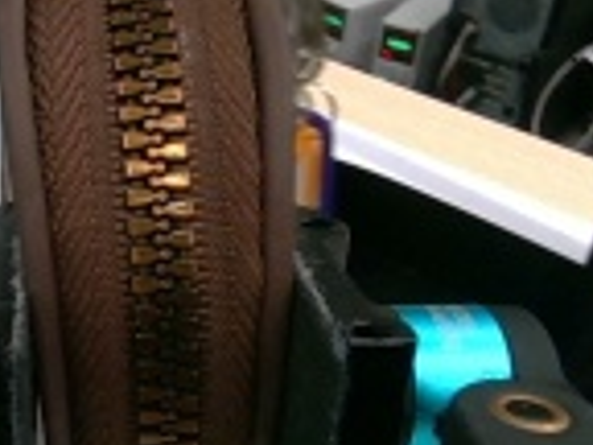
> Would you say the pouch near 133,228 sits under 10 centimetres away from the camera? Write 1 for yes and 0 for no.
1
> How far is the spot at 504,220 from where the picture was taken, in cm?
37
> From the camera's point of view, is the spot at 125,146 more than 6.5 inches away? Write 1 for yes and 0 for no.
0
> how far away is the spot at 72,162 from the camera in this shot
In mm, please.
86
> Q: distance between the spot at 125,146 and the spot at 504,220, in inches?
12
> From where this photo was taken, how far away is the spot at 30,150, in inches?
3
